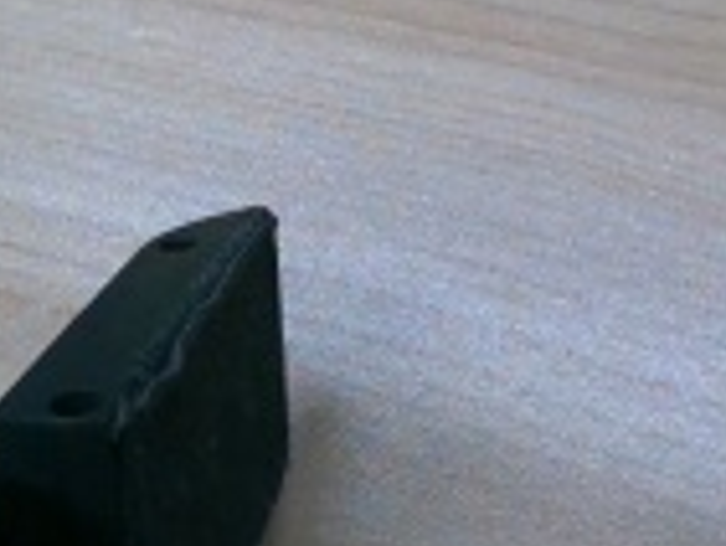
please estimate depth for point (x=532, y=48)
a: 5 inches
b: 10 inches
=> a
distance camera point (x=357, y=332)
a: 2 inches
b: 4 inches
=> b
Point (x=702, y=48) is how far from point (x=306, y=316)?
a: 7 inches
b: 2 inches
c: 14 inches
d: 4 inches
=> b
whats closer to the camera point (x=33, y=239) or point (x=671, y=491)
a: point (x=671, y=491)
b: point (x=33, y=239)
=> a
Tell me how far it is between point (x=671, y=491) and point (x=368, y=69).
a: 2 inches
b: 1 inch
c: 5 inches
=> a
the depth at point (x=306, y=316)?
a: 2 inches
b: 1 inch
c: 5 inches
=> c
